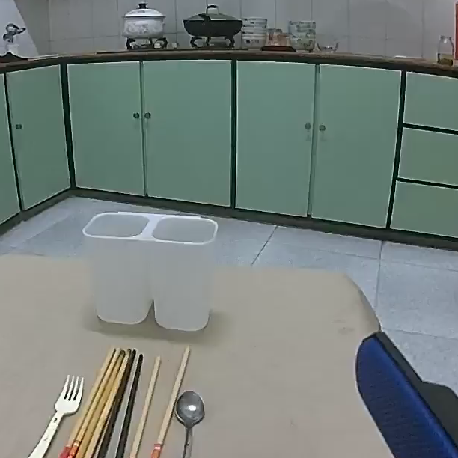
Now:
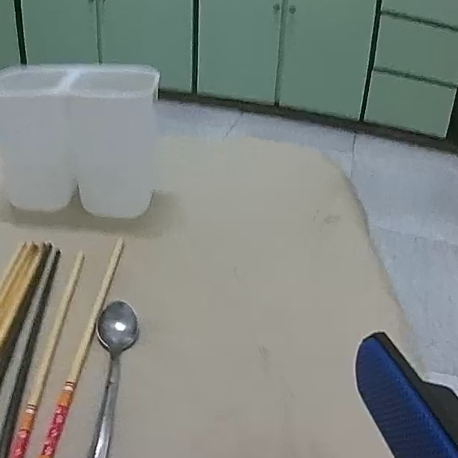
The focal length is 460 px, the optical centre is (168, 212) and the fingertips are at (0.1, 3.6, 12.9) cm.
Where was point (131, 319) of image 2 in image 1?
[199, 403]
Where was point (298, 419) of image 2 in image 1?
out of view
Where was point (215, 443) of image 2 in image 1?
out of view
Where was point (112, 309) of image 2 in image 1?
[185, 396]
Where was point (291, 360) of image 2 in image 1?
[317, 428]
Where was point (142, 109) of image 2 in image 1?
[206, 252]
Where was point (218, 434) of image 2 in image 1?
out of view
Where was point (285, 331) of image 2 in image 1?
[312, 410]
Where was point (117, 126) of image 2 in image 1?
[186, 264]
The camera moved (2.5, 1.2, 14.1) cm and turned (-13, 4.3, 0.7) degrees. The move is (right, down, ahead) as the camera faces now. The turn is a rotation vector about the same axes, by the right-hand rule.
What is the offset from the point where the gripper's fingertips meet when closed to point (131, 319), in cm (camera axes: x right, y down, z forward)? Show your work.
In image 1: (199, 403)
Lens distortion: too large to triangulate
Depth by eye ≈ 31.4 cm
Right of the camera ≈ -2.6 cm
Down from the camera ≈ 7.5 cm
Offset = (right, down, depth) - fingertips = (-2.6, 7.5, 31.4) - (0.1, 3.6, 12.9) = (-2.7, 3.9, 18.5) cm
Between the fingers? no
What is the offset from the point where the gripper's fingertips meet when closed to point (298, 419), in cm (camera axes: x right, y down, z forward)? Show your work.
In image 1: out of view, so can't triangulate
Depth by eye ≈ 25.1 cm
Right of the camera ≈ 7.9 cm
Down from the camera ≈ 12.6 cm
Offset = (right, down, depth) - fingertips = (7.9, 12.6, 25.1) - (0.1, 3.6, 12.9) = (7.8, 9.0, 12.2) cm
Between the fingers? no
